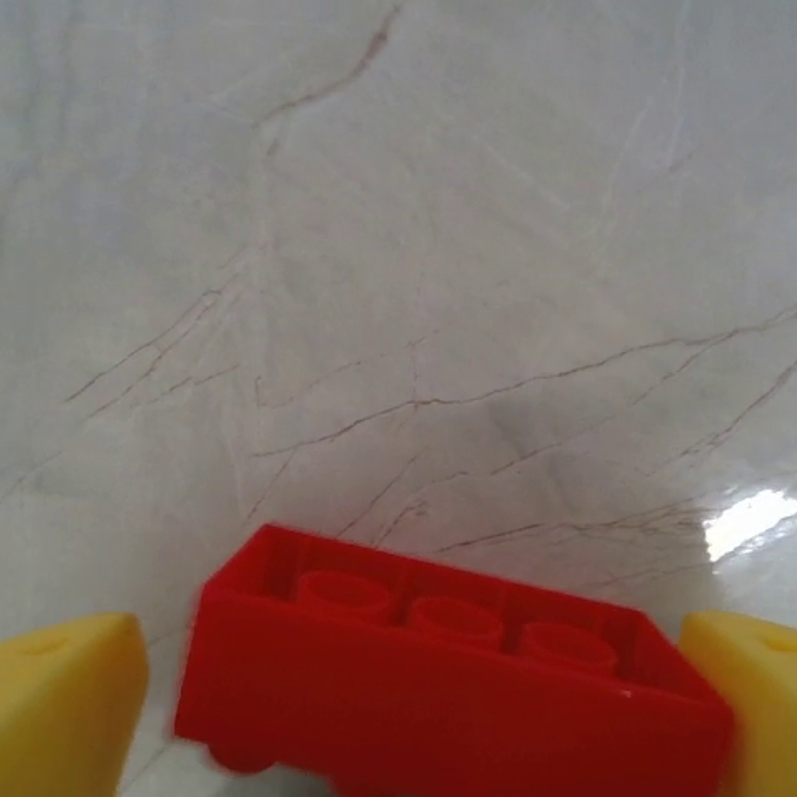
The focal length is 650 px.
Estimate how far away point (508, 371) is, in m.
0.103
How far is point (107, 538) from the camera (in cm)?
10.6
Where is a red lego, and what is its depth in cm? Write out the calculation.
Pixel: (447, 666)
Edges: (191, 634), (730, 750)
Apparent span = √((730 - 191)² + (750 - 634)²) = 551 px
Actual span ≈ 6.3 cm
Depth = focal length × actual span / apparent span = 650 × 6.3 / 551 = 7.4 cm
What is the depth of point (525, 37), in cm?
10.0
